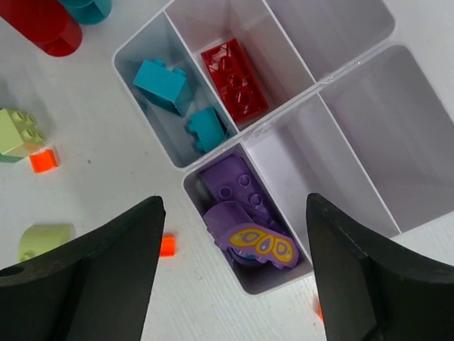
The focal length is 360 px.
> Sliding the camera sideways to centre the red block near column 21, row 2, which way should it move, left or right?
left
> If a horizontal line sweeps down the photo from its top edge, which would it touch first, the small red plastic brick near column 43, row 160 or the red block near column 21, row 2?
the red block
